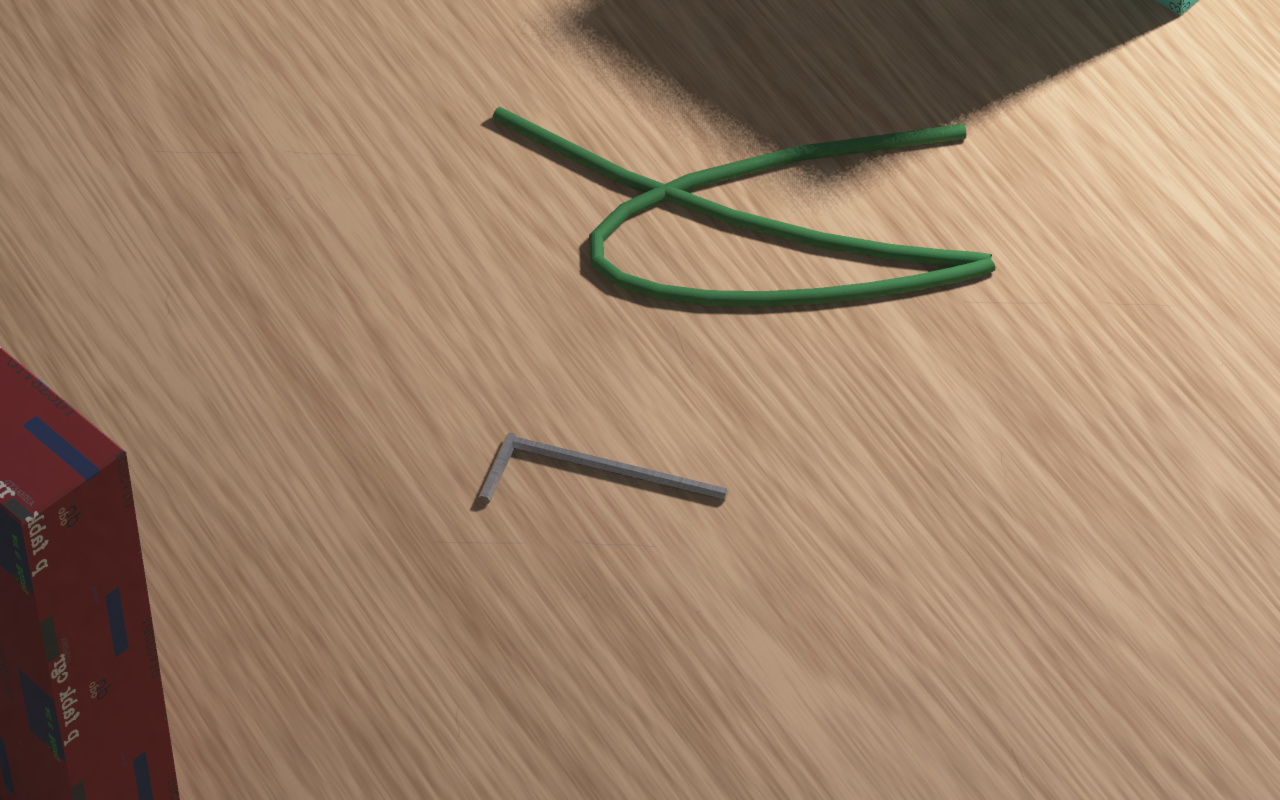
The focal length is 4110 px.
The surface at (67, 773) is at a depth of 1.23 m.
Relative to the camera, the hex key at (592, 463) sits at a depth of 1.39 m.
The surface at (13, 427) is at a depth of 1.17 m.
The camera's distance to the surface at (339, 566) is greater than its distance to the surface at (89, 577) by 0.18 m.
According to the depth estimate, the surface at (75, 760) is 1.23 m from the camera.
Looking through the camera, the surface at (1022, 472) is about 1.39 m away.
